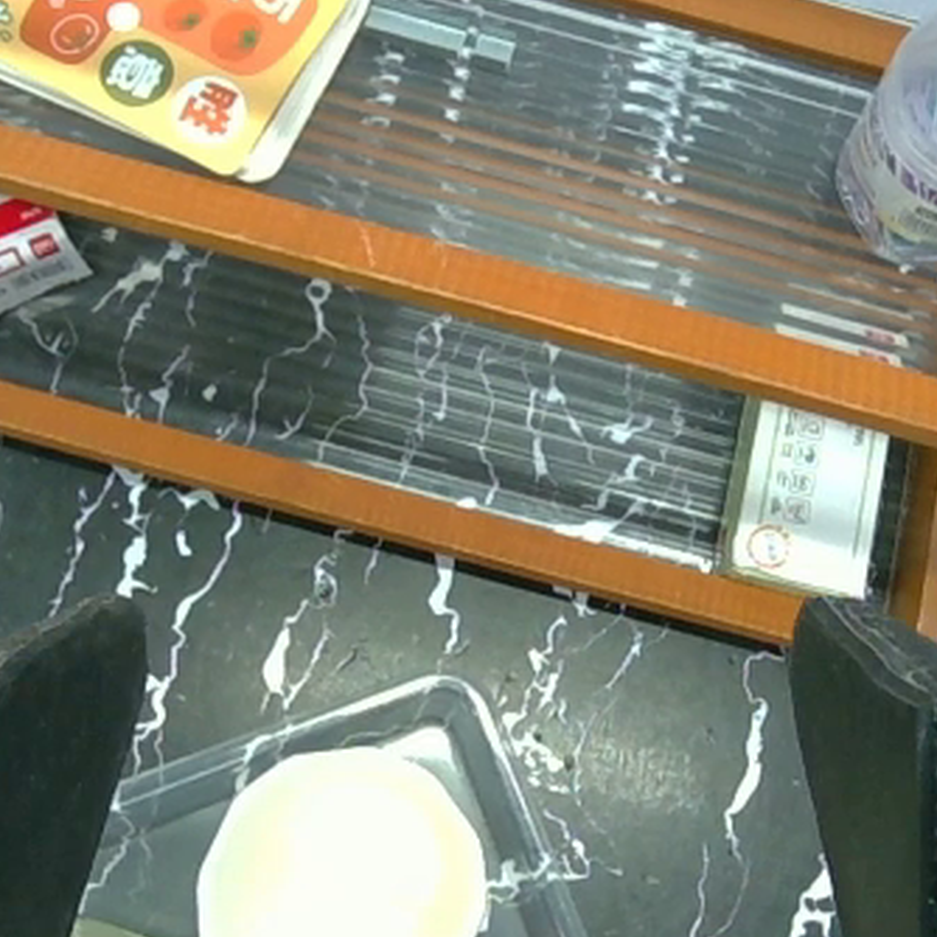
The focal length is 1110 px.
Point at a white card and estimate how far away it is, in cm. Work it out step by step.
Location: (806, 495)
Endpoints: (727, 486), (880, 512)
Size in pixels = √((880 − 727)² + (512 − 486)²) = 155 px
True size ≈ 6.2 cm
Distance = focal length × true size ÷ size in pixels = 1110 × 6.2 ÷ 155 = 44.4 cm
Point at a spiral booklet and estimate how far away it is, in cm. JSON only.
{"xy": [155, 12], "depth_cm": 33.7}
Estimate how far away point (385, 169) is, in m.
0.345
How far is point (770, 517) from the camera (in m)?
0.441
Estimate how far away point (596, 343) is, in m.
0.331
